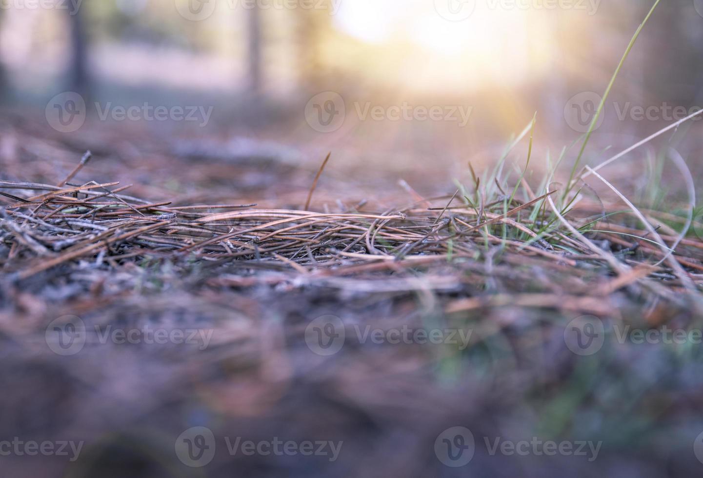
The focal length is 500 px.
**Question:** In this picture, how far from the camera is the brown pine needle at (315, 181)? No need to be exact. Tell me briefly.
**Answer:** Approximately 233 mm.

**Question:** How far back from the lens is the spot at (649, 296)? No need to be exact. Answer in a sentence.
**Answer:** I'd say 189 mm.

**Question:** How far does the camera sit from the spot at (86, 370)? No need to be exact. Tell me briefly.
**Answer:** 163 mm or so.

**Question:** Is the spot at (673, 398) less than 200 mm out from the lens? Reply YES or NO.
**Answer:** YES

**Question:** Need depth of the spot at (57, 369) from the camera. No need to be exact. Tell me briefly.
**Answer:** Looks like 164 mm.

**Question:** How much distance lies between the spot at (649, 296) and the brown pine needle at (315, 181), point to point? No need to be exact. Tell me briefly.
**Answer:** 146 mm

